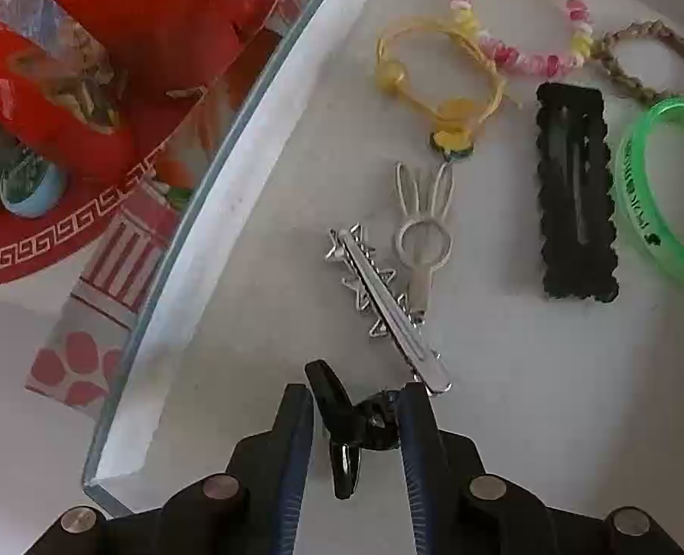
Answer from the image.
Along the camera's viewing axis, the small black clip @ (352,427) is 13.4 cm out.
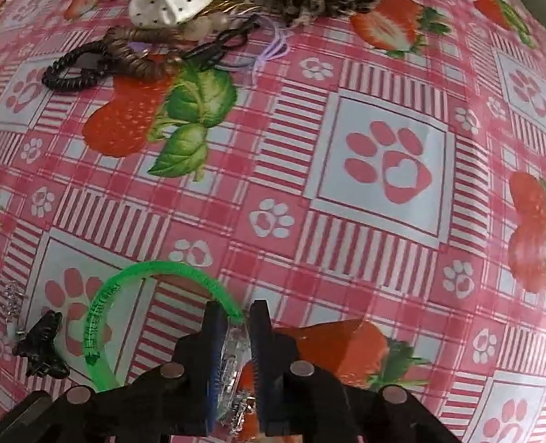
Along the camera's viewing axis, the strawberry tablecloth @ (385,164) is 14.5 cm out.
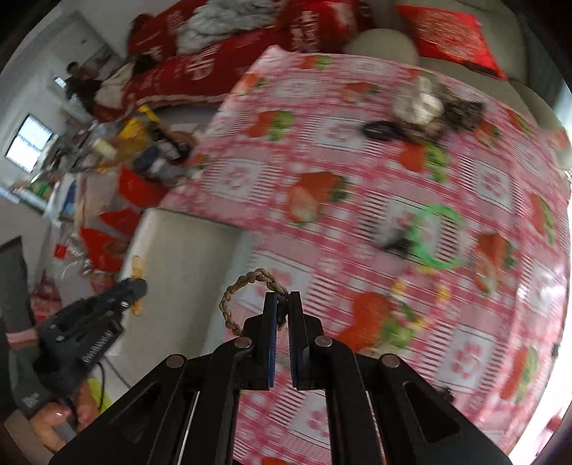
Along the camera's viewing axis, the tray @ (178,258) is 30.6 cm out.
